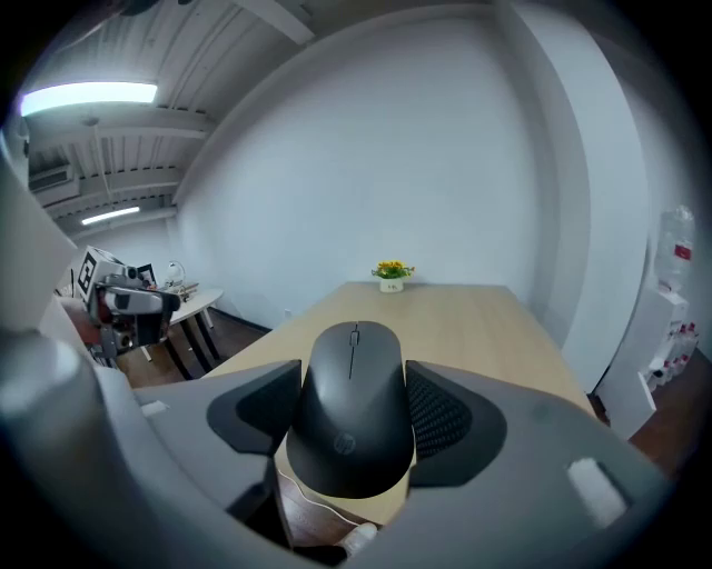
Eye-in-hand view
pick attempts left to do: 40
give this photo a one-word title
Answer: gripped
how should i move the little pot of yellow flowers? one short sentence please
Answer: hold it by the white pot and keep it upright so the flowers don't get crushed.
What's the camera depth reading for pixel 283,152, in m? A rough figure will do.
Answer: 1.05 m
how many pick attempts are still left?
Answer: 40 pick attempts
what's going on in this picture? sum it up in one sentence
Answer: a gripper is holding a dark computer mouse above a light wooden table with a small pot of yellow flowers at the far end, in a room with white walls.
